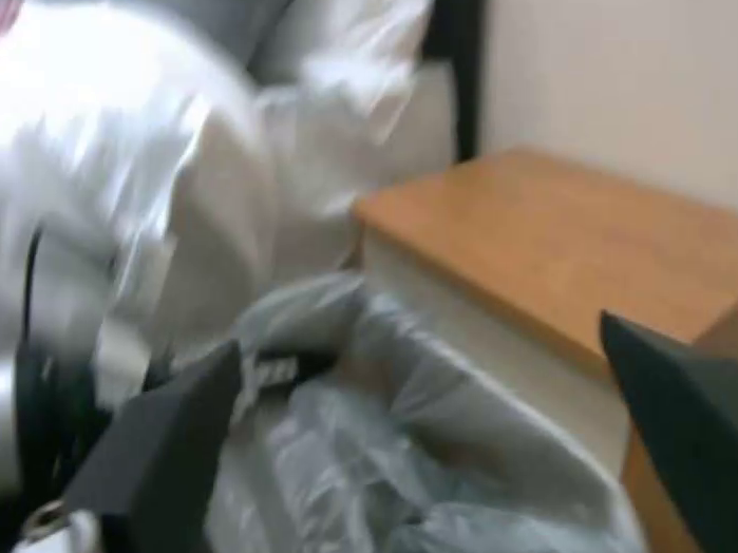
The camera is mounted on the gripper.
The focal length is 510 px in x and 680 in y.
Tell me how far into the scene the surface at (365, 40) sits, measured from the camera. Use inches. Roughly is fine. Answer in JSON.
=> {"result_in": 30}
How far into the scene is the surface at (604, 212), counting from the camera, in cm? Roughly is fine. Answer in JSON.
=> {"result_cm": 59}
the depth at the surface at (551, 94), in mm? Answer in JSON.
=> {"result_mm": 758}
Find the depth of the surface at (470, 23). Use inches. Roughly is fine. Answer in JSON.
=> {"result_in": 33}
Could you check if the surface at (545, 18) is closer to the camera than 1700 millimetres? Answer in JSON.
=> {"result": true}
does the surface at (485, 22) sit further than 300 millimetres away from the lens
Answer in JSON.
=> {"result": true}
